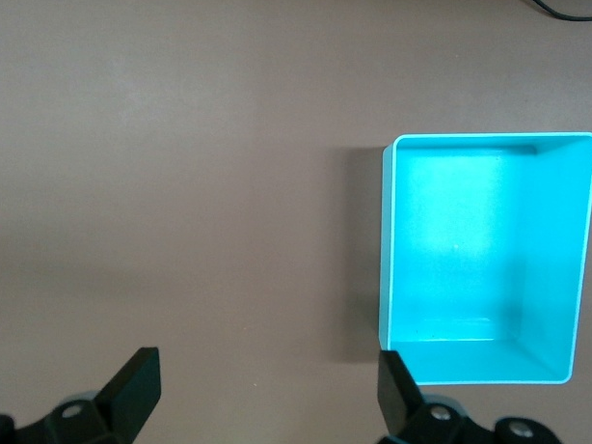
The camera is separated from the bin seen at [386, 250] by 50 cm.
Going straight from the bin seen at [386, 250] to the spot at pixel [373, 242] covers 6 cm.
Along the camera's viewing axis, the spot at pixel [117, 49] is 52 cm out.
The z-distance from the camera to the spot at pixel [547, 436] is 9 cm.
